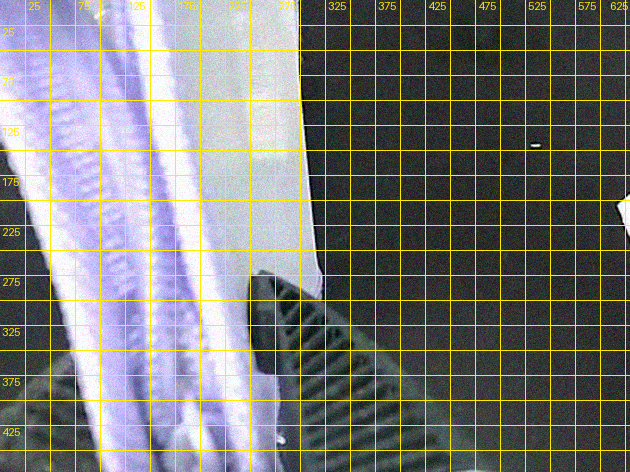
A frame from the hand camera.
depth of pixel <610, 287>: 29 centimeters
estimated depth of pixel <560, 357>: 29 centimeters
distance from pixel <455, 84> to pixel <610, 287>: 11 centimeters
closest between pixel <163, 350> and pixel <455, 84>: pixel <163, 350>
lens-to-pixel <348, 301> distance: 28 centimeters
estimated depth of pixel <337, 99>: 27 centimeters
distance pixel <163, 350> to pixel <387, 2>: 21 centimeters
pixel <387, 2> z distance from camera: 27 centimeters
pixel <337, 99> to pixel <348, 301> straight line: 8 centimeters
